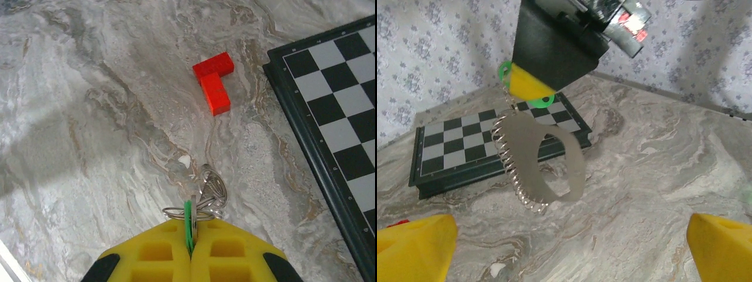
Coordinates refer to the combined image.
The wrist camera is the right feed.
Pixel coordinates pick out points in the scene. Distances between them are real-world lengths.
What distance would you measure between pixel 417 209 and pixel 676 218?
450 millimetres

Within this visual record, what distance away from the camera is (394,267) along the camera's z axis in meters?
0.063

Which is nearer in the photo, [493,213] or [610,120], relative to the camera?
[493,213]

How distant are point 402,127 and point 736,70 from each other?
865mm

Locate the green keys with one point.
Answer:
(542, 102)

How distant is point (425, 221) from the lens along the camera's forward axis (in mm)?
83

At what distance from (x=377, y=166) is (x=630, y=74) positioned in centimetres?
73.5

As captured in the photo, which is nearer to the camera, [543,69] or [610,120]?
[543,69]

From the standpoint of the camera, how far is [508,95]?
18.2 centimetres

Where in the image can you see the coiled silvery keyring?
(513, 170)

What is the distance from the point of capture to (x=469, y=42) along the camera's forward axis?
2.119 ft

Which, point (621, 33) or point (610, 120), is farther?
point (610, 120)

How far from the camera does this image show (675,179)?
43.7 cm

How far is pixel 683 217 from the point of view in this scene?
14.87 inches

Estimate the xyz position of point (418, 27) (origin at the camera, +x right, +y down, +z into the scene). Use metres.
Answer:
(-0.349, -0.266, 0.533)

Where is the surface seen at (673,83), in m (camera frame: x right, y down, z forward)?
(0.323, -0.176, 0.698)

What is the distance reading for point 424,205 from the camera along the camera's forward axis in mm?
413

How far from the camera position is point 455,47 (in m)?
0.618

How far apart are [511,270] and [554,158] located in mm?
224
